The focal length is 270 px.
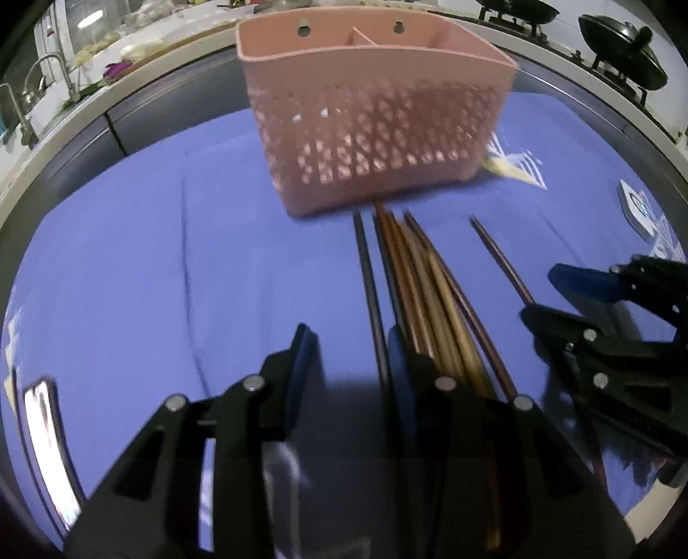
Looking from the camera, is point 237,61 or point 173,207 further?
point 237,61

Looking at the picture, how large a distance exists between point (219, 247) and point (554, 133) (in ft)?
1.450

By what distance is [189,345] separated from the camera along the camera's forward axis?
0.399 ft

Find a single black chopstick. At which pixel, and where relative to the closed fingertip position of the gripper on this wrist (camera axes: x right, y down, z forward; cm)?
(369,293), offset (1.1, -2.4, 0.7)

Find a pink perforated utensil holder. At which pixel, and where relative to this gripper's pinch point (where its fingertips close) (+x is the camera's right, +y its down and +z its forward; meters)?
(374, 112), offset (0.013, -0.115, -0.015)

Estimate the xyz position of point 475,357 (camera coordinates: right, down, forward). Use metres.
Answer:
(0.063, 0.042, 0.117)

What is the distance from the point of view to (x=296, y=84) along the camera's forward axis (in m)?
0.091

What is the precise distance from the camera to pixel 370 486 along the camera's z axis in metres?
0.090

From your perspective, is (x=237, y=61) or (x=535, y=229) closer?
(x=535, y=229)

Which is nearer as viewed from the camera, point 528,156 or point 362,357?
point 362,357

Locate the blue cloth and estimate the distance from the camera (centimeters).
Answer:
(151,267), 14.6 centimeters

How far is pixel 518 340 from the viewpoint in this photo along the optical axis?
0.124 meters

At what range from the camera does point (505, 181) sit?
18.9 centimetres

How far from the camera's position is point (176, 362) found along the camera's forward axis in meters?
0.116

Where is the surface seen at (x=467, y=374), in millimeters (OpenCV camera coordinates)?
(57, 49, 113)

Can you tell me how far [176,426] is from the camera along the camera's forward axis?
0.177 ft

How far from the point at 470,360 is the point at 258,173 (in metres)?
0.193

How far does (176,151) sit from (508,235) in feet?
1.081

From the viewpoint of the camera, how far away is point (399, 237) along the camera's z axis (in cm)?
15.2

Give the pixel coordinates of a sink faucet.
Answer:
(69, 82)
